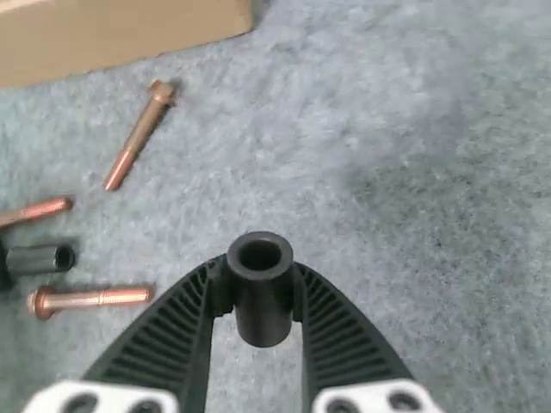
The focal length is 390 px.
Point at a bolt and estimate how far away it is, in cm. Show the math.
Pixel: (45, 301)
Opposite edges: (27, 303), (138, 303)
Apparent size = 138 − 27 = 111 px
Actual size ≈ 6.5 cm
Distance = focal length × actual size ÷ apparent size = 390 × 6.5 ÷ 111 = 22.8 cm
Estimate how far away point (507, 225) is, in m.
0.208
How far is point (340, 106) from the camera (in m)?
0.233
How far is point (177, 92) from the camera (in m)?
0.253
